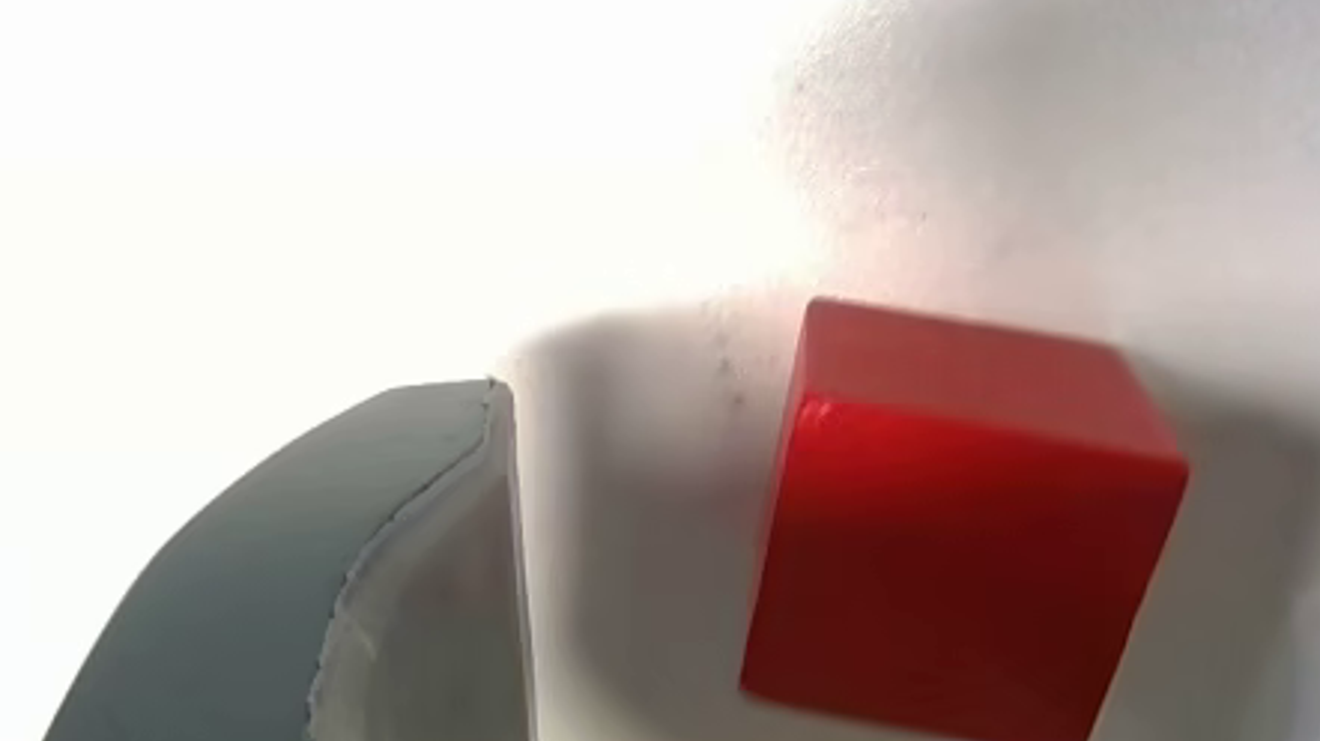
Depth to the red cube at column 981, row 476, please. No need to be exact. That's 12 centimeters.
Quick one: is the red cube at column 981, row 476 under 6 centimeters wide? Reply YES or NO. YES
